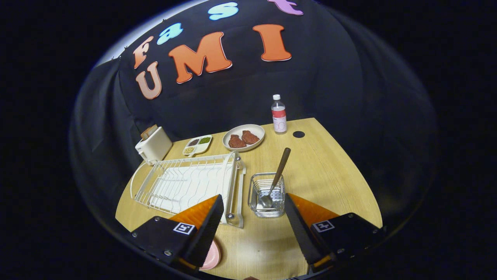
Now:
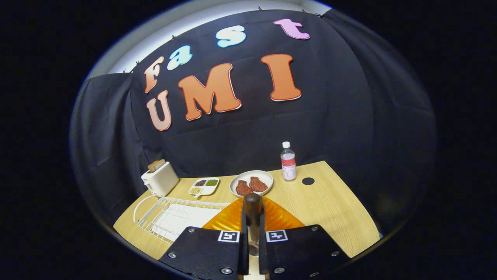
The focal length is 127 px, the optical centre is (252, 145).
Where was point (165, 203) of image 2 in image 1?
[160, 168]
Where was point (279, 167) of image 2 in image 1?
[270, 121]
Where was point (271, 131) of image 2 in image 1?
[263, 87]
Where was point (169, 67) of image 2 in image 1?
[159, 43]
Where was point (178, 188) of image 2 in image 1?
[172, 151]
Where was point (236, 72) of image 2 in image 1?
[227, 38]
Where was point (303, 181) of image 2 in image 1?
[294, 134]
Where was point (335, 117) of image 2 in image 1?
[325, 79]
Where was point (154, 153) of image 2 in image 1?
[146, 123]
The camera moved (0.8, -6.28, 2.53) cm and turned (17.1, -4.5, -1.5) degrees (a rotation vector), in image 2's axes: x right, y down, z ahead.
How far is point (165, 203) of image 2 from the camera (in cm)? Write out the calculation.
Same point in image 1: (160, 168)
Lens distortion: too large to triangulate
Depth by eye ~ 44.2 cm
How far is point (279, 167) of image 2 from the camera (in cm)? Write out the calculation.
Same point in image 1: (270, 121)
Lens distortion: small
With the camera's turn undone = (270, 121) rotated by (-17.1, 4.5, 1.5) degrees = (280, 160)
Disparity in y = 160 - 167 = -7 px, too small to triangulate
Depth by eye ~ 70.0 cm
